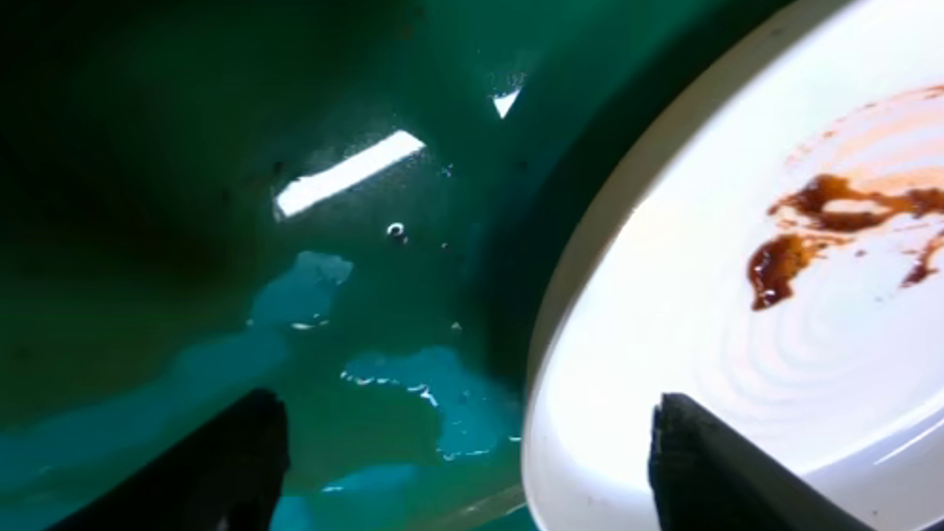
[INFO] the plate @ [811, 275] left-right relation to gripper: Right.
[INFO] gripper advance to level with the plate: 5 centimetres.
